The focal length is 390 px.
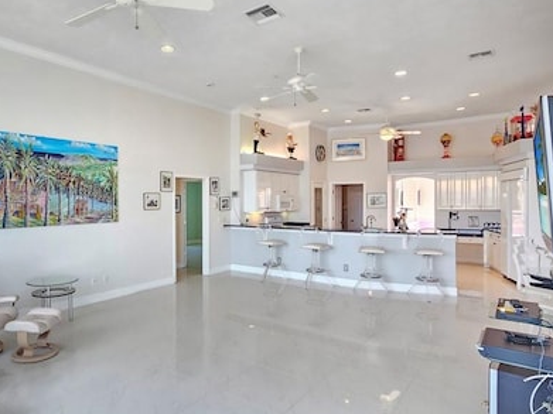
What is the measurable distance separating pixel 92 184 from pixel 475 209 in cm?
921

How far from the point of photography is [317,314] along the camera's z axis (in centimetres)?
567

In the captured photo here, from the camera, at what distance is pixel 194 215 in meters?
12.3

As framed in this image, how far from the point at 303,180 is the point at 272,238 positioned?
2864mm

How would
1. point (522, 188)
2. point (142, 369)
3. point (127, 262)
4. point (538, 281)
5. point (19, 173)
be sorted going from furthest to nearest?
point (522, 188)
point (127, 262)
point (19, 173)
point (142, 369)
point (538, 281)

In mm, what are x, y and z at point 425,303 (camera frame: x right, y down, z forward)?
(2261, 1517, 6461)

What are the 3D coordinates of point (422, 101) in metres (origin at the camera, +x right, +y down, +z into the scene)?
(2.90, -2.17, 8.57)

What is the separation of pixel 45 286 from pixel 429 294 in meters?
5.99

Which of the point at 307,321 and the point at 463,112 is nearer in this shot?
the point at 307,321

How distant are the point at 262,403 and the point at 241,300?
10.7ft

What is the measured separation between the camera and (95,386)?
313cm

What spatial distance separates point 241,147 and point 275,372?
20.1ft

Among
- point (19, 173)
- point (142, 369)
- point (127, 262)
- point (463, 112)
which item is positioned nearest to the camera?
point (142, 369)

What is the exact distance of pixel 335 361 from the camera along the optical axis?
4016mm

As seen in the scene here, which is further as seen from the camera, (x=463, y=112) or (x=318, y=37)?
(x=463, y=112)

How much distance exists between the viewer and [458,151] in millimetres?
10771

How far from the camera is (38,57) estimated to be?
4.96m

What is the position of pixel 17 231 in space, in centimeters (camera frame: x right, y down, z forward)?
(-348, 32, 472)

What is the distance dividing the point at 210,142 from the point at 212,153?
25 centimetres

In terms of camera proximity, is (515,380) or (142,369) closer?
(515,380)

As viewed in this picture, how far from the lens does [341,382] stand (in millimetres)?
3542

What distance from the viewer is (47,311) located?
3.85 meters

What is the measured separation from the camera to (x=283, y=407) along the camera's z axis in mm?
3027
